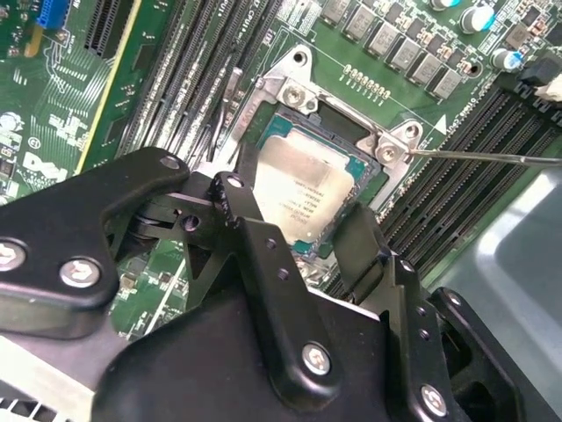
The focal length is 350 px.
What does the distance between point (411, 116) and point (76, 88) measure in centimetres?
13.9

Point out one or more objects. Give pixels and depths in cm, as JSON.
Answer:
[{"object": "thin metal lever", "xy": [492, 158], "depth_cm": 10.9}, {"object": "cpu", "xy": [303, 188], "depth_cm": 15.3}]

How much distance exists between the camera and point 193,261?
10.9 centimetres

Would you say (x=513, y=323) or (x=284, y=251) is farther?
(x=513, y=323)

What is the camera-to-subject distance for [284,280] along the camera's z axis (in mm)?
76

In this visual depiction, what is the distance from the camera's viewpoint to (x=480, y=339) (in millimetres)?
100

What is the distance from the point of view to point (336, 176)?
0.151m

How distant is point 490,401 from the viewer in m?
0.091

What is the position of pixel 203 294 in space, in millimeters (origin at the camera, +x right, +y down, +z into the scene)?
(-21, 24, 97)

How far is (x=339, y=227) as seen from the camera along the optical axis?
0.164 metres

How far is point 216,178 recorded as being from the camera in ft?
0.370

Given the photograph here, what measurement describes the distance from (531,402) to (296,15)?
0.460 feet

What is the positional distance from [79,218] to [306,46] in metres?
0.104

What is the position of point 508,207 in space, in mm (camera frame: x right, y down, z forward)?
(110, -1, 165)

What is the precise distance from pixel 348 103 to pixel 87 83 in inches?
4.22

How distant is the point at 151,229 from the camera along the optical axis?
0.332ft

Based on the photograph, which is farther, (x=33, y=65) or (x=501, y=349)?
(x=33, y=65)

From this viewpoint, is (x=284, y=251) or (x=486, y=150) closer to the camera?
(x=284, y=251)
